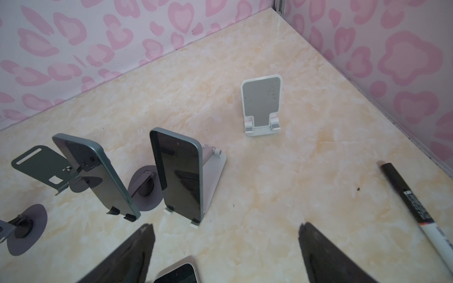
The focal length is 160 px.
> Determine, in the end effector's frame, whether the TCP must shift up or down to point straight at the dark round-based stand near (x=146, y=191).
down
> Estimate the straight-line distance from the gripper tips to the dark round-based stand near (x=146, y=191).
10.2 inches
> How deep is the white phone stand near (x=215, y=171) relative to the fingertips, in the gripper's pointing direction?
7.0 inches
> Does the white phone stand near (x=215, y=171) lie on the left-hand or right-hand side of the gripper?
left
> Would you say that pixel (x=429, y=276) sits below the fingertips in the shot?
yes
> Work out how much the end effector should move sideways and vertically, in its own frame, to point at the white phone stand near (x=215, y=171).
left 0.6 inches and down 3.6 inches
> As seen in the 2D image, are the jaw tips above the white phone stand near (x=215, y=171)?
no
